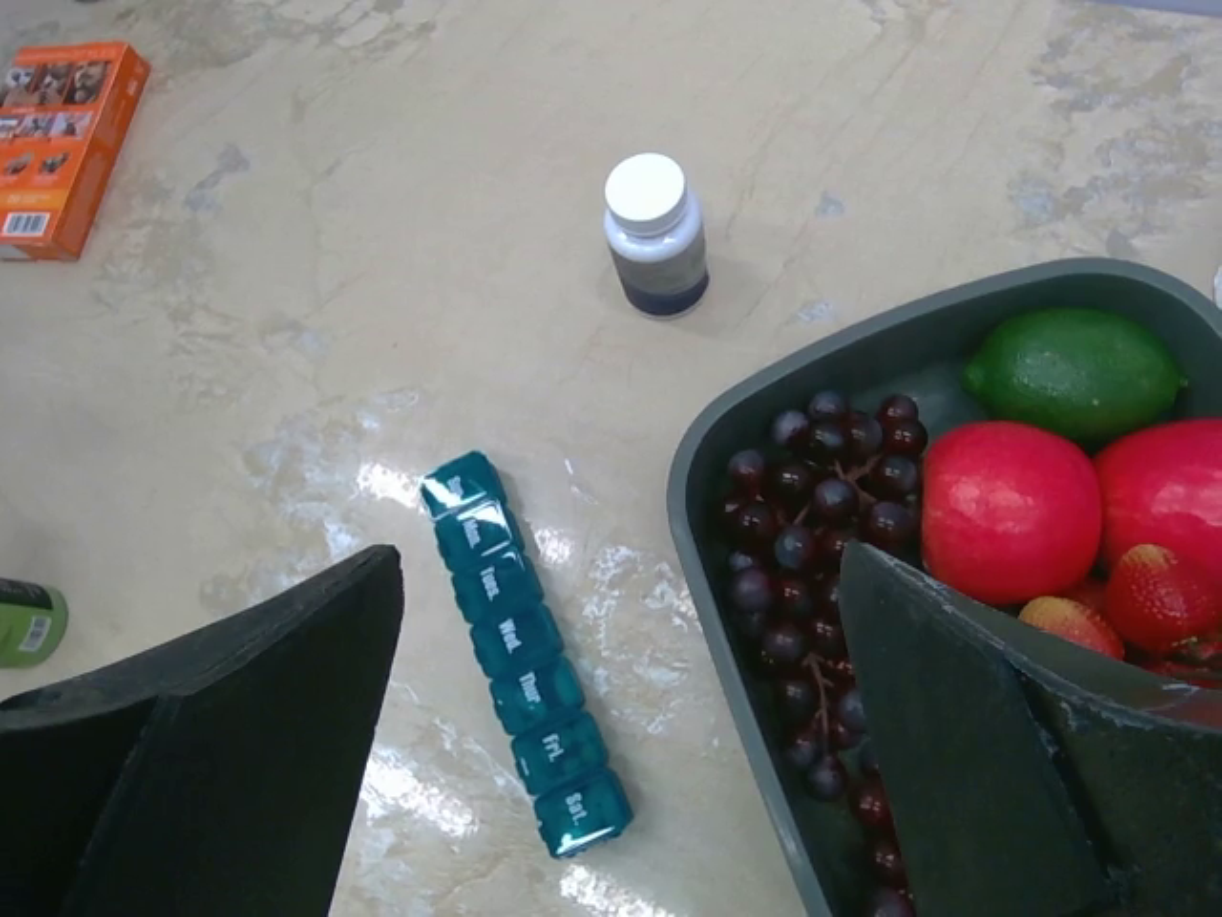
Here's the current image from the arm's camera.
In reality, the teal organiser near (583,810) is 42 mm wide.
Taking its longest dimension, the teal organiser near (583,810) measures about 199 mm.
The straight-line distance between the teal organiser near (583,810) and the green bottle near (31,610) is 333 mm.
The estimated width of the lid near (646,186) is 39 mm.
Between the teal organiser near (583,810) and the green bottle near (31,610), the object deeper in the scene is the green bottle.
